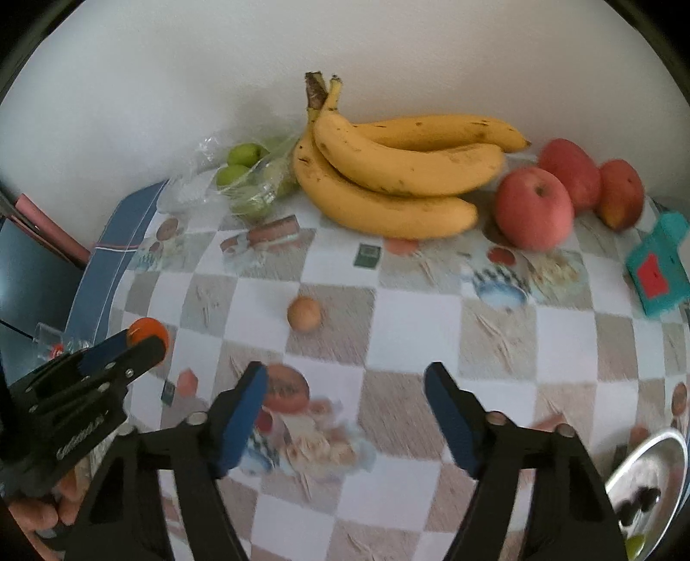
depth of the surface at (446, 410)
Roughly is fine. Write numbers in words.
Eighty-six millimetres.

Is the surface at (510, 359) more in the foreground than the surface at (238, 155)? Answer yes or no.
Yes.

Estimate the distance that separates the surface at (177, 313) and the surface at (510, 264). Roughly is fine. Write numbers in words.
Three hundred thirty-three millimetres.

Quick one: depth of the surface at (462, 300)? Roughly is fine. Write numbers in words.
One hundred ninety millimetres.

